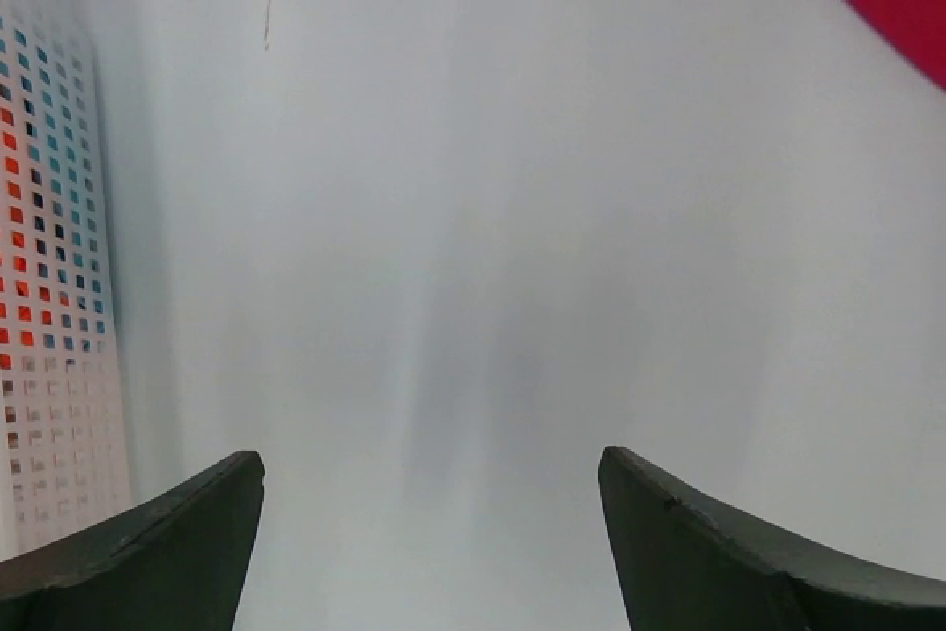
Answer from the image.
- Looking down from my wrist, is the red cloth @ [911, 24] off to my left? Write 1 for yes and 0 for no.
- 0
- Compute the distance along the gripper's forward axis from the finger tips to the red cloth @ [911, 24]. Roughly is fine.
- 7 inches or so.
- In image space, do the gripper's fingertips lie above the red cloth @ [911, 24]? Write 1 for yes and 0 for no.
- 0.
